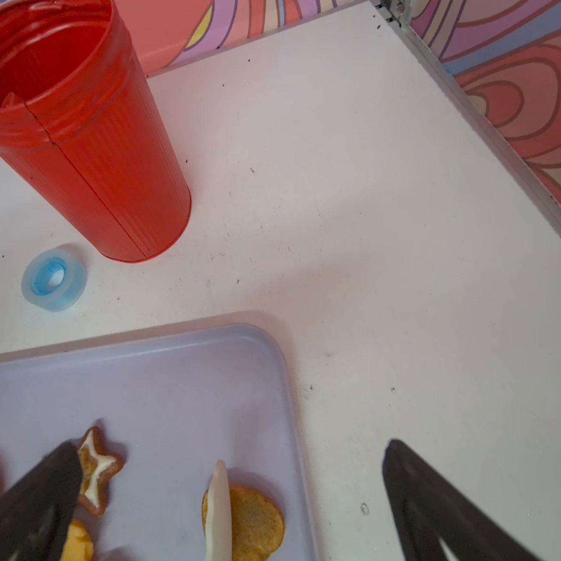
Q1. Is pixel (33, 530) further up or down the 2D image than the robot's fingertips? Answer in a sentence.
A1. In the 2D image, pixel (33, 530) appears further down.

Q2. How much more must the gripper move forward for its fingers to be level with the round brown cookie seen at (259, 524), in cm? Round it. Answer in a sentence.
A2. The remaining forward travel before the fingers are even with the round brown cookie seen at (259, 524) is 5 cm.

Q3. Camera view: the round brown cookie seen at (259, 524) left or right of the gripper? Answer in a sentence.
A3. Compared with the jaws, the round brown cookie seen at (259, 524) is off to the right.

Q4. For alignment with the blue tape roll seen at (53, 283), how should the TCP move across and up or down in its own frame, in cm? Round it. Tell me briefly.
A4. Go 17 cm left and 5 cm down.

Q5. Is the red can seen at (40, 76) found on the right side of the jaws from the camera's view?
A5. No.

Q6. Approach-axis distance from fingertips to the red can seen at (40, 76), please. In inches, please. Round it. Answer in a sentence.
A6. Counting only the direction the gripper points, the red can seen at (40, 76) is ahead of the jaw tips by 8 in.

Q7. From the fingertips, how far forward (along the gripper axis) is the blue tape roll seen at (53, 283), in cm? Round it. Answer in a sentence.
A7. Only counting the approach direction, the blue tape roll seen at (53, 283) is forward of the fingertip plane by 20 cm.

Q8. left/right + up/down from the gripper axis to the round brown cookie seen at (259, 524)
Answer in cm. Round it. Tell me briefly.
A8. Shift 1 cm right and 13 cm down.

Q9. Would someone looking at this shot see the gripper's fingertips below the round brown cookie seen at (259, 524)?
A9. No.

